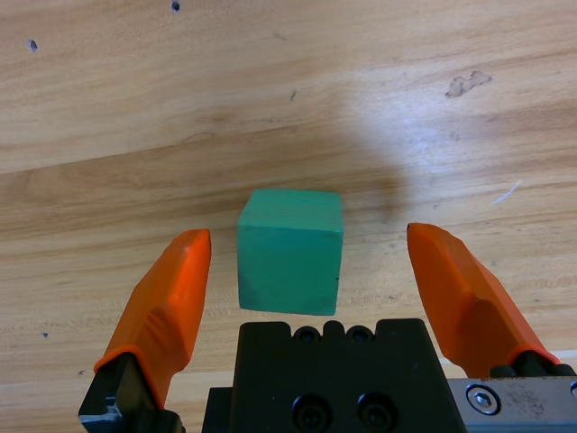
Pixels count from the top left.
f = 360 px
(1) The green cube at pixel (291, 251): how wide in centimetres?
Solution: 4.0
